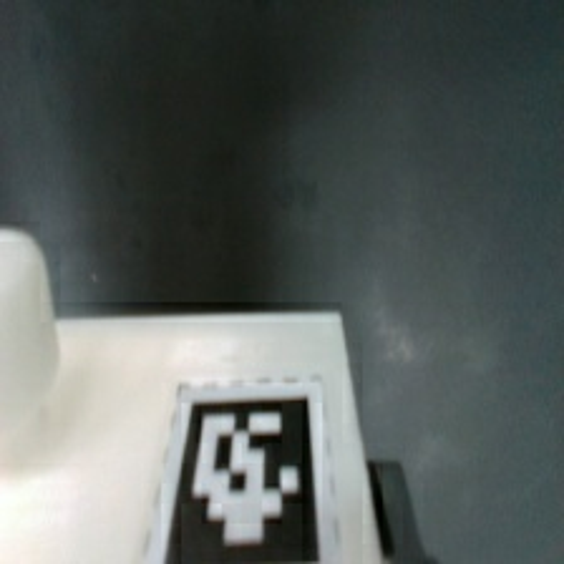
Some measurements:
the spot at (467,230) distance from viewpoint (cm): 13
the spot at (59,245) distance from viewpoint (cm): 14
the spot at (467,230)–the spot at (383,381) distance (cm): 4
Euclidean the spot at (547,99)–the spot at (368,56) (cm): 6
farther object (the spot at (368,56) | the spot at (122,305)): spot at (122,305)
